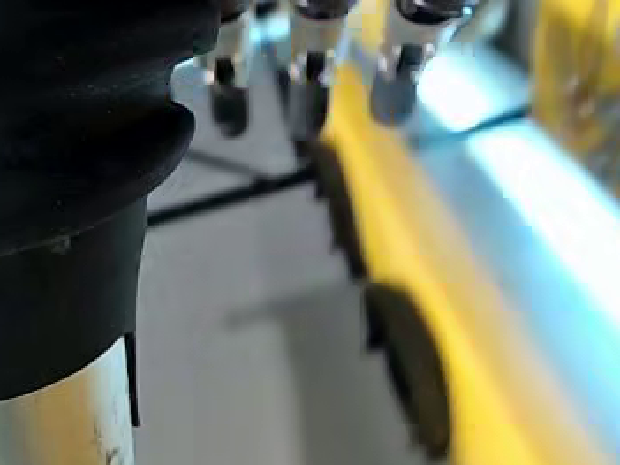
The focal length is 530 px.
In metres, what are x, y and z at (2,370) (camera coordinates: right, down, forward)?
(-0.041, 0.019, 0.069)

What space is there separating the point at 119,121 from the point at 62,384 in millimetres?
40

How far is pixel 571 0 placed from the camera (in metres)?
0.896

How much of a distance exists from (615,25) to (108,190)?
0.951m

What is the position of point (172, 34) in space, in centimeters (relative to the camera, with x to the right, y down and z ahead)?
(-1.6, -2.3, 6.0)

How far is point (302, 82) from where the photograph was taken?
0.599 ft

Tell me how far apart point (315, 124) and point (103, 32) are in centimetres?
14.6

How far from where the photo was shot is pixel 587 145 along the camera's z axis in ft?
3.156

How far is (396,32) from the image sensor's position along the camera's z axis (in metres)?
0.153

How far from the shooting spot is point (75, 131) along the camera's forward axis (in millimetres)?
57

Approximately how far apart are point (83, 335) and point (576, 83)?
1.021 metres

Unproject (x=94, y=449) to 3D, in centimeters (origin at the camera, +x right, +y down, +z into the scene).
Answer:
(-3.5, 3.5, 8.6)

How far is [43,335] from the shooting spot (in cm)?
6.9

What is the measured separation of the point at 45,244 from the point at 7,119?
16 mm

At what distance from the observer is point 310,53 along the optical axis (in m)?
0.172

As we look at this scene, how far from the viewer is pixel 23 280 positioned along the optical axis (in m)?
0.063

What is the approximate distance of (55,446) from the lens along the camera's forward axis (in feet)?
0.261
